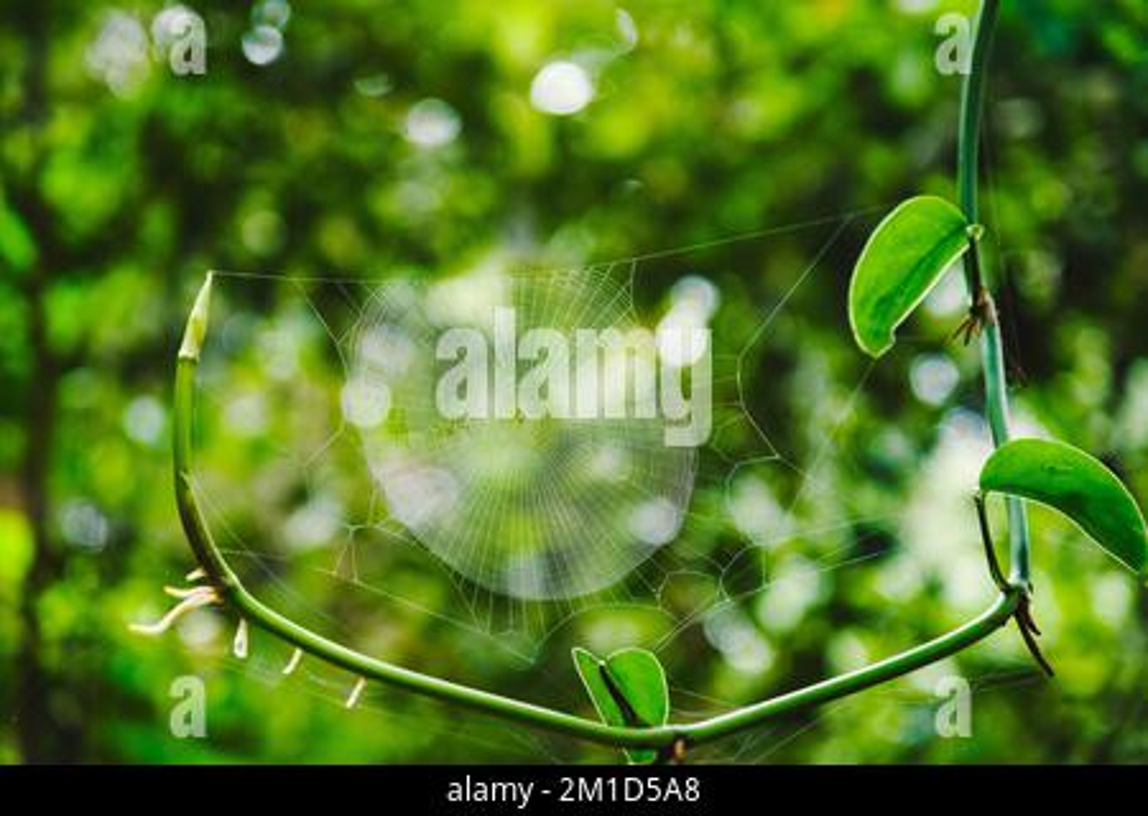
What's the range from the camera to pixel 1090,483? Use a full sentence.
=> The camera's distance to pixel 1090,483 comes out to 0.560 metres.
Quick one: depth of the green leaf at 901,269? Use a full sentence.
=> The green leaf at 901,269 has a depth from the camera of 0.584 metres.
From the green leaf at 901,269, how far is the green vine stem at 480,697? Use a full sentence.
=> The 3D distance between the green leaf at 901,269 and the green vine stem at 480,697 comes to 0.188 metres.
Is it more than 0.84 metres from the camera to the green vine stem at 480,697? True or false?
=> false
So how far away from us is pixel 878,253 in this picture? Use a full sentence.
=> Pixel 878,253 lies at roughly 0.581 metres from the camera.
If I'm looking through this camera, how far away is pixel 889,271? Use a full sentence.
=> Pixel 889,271 is at a depth of 0.584 metres.
